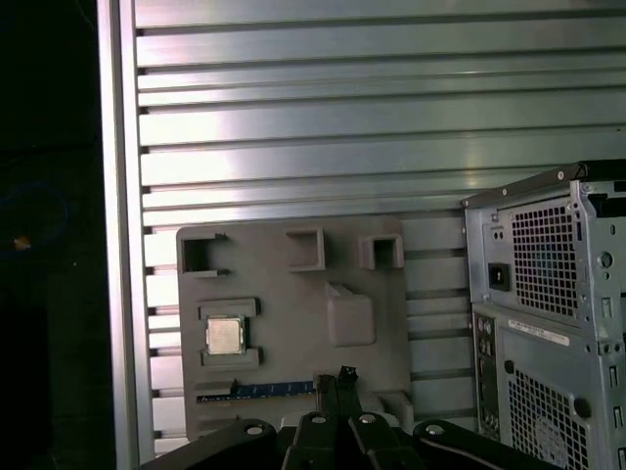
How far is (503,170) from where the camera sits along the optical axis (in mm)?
391

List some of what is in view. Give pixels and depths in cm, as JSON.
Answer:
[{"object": "raised block", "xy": [350, 314], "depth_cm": 23.7}, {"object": "grey tray", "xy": [283, 295], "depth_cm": 37.6}, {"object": "cpu", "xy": [224, 336], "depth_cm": 36.0}]

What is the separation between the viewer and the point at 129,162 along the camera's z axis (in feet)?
1.260

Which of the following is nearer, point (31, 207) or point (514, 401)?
point (514, 401)

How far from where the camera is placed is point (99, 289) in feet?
3.999

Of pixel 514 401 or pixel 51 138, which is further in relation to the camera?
pixel 51 138

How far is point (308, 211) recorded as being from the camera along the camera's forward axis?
387 mm

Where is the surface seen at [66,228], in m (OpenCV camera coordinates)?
(-0.782, -0.037, 1.223)

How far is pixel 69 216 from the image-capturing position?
1223 mm

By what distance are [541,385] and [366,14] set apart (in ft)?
1.214

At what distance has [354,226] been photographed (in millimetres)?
381

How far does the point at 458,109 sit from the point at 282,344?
29.4 centimetres

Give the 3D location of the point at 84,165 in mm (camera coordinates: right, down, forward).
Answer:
(-724, -237, 1226)

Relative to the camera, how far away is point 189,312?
14.69 inches

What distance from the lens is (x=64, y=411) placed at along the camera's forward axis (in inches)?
47.64

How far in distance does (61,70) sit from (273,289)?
1287 mm

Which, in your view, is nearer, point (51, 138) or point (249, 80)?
point (249, 80)

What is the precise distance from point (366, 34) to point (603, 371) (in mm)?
351
